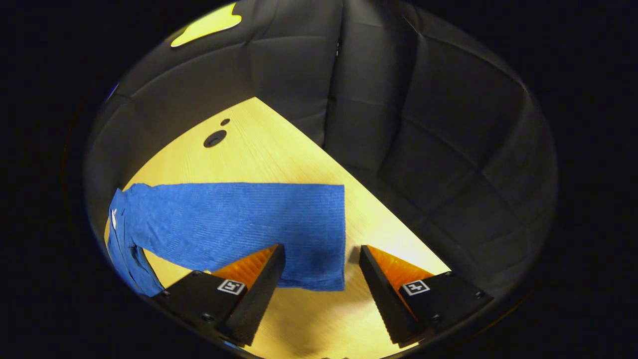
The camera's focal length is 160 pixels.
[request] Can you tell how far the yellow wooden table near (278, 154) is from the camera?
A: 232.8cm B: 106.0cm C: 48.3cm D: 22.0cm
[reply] D
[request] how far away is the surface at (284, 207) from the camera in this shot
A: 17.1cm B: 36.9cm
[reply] A
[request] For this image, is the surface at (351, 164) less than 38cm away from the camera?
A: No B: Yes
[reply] A
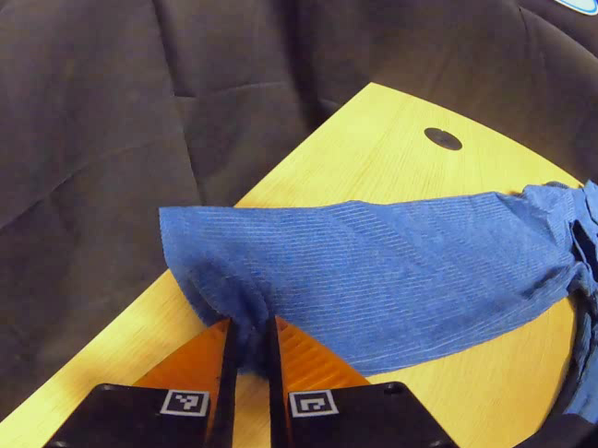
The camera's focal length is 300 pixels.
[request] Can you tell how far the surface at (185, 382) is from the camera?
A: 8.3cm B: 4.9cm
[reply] A
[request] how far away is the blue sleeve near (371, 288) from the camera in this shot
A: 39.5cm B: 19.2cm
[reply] B
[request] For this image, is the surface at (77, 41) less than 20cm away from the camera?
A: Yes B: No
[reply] B
